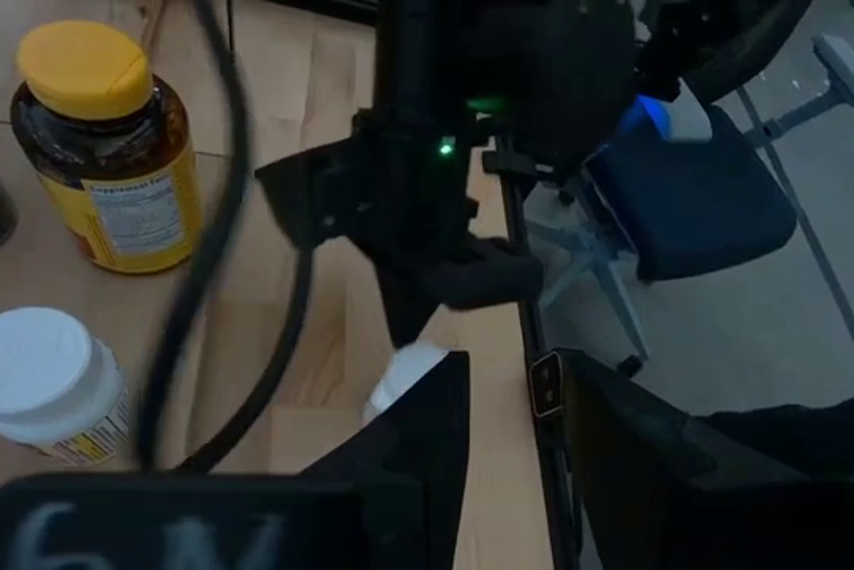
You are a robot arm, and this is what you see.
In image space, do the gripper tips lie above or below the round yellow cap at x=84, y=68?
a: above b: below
b
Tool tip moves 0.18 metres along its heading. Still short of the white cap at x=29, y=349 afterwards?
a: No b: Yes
a
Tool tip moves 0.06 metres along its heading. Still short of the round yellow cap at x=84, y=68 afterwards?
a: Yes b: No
a
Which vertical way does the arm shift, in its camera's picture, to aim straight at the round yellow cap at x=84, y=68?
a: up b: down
a
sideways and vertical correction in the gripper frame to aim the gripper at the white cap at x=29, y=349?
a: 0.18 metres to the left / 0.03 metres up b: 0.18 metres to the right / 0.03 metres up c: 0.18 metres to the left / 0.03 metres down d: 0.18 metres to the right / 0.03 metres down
c
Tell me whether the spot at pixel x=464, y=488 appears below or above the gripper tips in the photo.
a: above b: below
b
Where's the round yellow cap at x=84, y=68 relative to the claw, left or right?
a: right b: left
b
